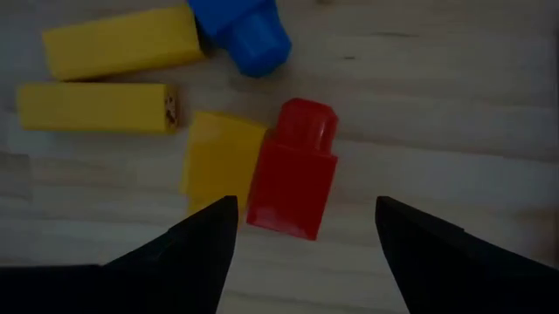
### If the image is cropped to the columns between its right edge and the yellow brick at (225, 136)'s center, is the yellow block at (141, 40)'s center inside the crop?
no

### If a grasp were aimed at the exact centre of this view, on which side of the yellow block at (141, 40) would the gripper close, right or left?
right

